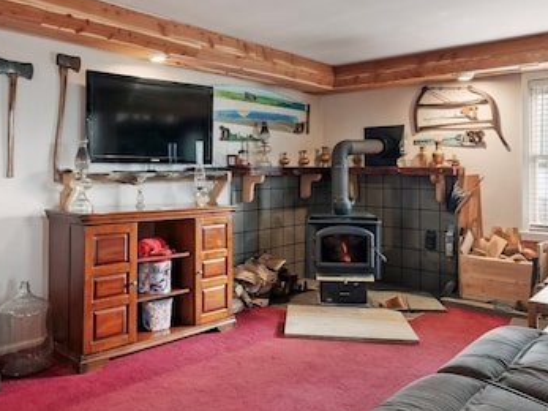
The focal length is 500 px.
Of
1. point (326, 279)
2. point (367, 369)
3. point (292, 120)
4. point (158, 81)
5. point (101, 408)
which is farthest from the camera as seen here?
point (292, 120)

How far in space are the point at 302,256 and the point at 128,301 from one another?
2.64 metres

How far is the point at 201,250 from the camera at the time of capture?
371 cm

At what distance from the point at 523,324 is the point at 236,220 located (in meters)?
2.54

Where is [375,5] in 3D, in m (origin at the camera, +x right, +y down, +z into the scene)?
(0.66, -1.32, 3.28)

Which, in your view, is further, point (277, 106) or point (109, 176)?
point (277, 106)

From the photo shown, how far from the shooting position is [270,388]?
288 centimetres

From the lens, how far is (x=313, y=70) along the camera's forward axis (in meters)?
4.91

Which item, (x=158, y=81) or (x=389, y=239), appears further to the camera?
(x=389, y=239)

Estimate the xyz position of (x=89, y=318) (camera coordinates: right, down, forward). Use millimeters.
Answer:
(-1153, 700, 3032)

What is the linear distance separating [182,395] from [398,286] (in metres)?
3.13

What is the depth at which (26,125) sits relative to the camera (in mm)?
3178

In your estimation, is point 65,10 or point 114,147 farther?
point 114,147

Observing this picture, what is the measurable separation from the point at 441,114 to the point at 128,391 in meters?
3.87

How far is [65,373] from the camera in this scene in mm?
2984

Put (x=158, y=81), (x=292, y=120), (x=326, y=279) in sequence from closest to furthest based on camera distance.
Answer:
(x=158, y=81), (x=326, y=279), (x=292, y=120)

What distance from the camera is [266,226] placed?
510 centimetres

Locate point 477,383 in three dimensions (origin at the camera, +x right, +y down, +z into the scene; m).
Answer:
(0.71, 0.63, 1.85)

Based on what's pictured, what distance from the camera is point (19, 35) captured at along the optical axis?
3095mm

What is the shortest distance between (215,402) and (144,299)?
1.03 m

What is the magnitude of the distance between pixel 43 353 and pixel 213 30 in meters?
2.60

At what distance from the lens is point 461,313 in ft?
14.7

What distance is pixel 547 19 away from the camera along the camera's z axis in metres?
3.64
